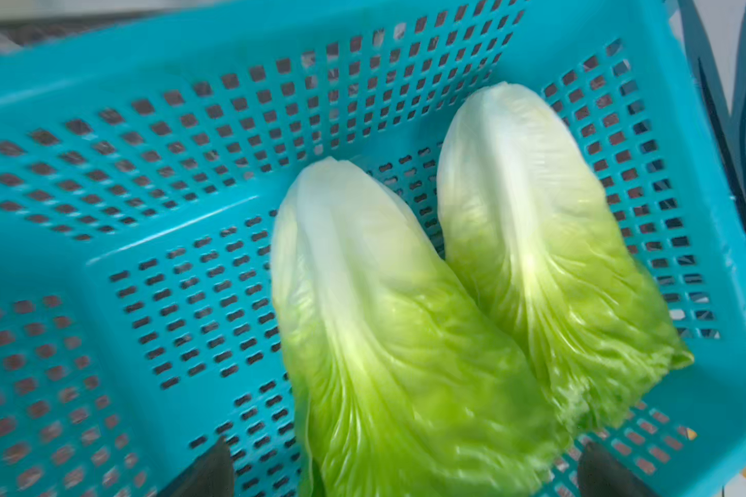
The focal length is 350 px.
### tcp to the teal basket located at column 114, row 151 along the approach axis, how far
8.0 centimeters

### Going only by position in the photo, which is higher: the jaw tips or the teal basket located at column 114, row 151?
The teal basket located at column 114, row 151

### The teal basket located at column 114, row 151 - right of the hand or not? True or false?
False

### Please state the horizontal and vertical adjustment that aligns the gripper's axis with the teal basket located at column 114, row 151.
Left: 11.7 centimeters, up: 6.2 centimeters

